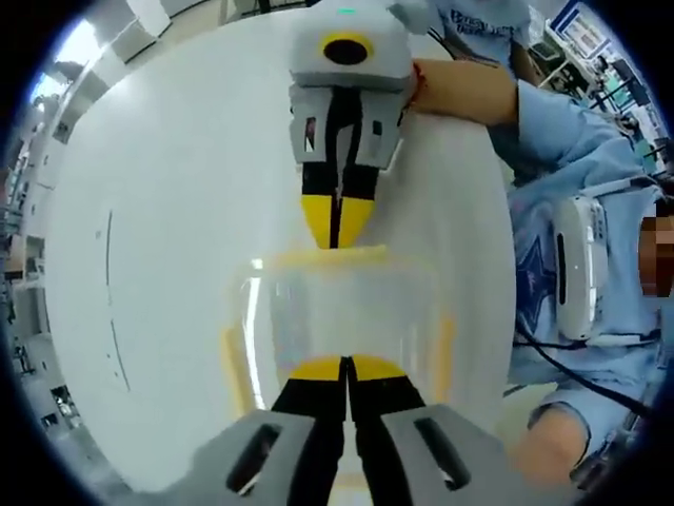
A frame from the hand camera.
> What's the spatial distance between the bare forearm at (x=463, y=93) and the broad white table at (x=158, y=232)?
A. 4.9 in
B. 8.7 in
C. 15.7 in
C
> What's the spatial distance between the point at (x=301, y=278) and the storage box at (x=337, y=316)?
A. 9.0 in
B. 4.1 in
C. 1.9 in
C
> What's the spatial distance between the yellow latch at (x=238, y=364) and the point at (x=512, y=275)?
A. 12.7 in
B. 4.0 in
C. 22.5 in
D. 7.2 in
A
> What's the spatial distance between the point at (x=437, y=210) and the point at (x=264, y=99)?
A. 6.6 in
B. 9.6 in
B
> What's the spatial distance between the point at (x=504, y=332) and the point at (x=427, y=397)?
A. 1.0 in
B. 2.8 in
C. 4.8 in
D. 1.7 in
C
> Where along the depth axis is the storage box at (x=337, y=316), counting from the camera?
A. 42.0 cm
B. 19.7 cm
B
